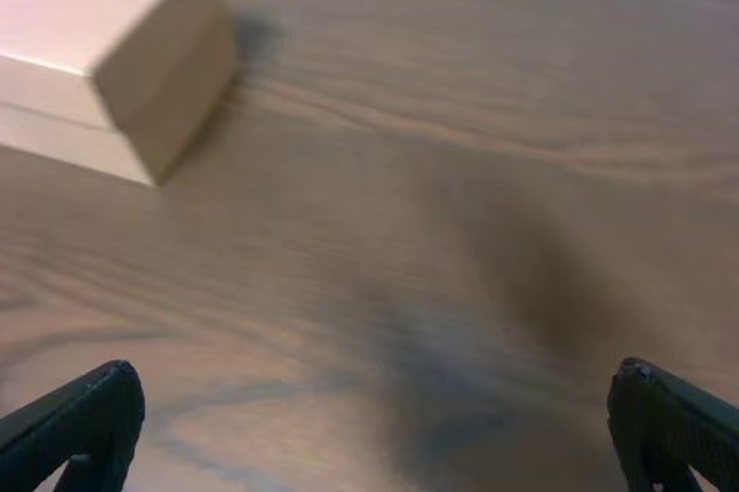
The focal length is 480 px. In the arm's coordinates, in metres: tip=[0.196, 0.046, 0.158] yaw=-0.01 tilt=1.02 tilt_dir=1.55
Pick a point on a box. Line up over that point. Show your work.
Box: pixel (71, 61)
Going straight down, the gripper lands at: (367, 487)
Gap right in the image ≈ -0.155 m
Gap up in the image ≈ 0.179 m
Image right, in the arm's axes = (cos(yaw), sin(yaw)) = (cos(-0.01), sin(-0.01)) = (1.000, -0.010)
Image up, in the arm's axes = (-sin(yaw), cos(yaw)) = (0.010, 1.000)
Move = gap right × image right + gap up × image up = -0.155 × (1.000, -0.010) + 0.179 × (0.010, 1.000) = (-0.153, 0.181) m
Target = tip + move = (0.196, 0.046) + (-0.153, 0.181) = (0.043, 0.227) m
Distance to move = √((-0.153)² + 0.181²) = 0.237 m
Lined up already (within 0.02 m)? 0.237 ≥ 0.02, so no
